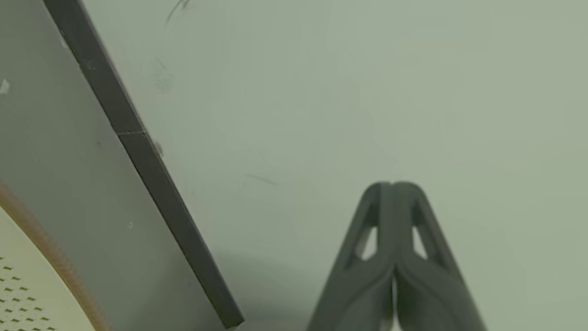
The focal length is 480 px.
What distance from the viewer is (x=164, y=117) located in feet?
2.301

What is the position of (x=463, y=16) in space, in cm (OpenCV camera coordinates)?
(18.4, -16.4, 49.9)

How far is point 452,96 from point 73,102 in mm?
475

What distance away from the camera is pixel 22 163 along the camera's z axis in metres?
0.601

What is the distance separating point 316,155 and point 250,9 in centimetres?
20.9

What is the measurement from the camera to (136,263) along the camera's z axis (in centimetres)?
75.9

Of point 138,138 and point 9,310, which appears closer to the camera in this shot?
point 9,310

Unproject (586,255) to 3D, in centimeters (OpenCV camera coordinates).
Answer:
(41.2, 13.3, 62.9)

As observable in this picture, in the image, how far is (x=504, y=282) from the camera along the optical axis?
703mm

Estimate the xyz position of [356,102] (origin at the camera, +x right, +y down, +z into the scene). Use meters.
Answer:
(0.078, -0.077, 0.601)

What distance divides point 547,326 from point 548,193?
10.64 inches

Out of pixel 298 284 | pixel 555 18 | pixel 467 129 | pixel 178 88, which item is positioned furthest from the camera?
pixel 298 284

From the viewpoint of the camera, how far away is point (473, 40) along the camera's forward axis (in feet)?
1.677

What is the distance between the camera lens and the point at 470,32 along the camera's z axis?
506mm

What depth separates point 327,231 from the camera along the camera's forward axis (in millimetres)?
743

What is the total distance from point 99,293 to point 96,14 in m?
0.352

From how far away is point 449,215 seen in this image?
65.8 cm

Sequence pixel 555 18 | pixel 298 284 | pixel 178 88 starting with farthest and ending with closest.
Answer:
pixel 298 284, pixel 178 88, pixel 555 18

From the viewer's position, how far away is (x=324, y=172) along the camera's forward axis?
2.232 ft

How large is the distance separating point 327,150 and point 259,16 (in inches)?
7.67

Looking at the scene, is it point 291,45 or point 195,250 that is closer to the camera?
point 291,45

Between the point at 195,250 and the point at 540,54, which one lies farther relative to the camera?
the point at 195,250

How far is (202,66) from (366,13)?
0.734ft
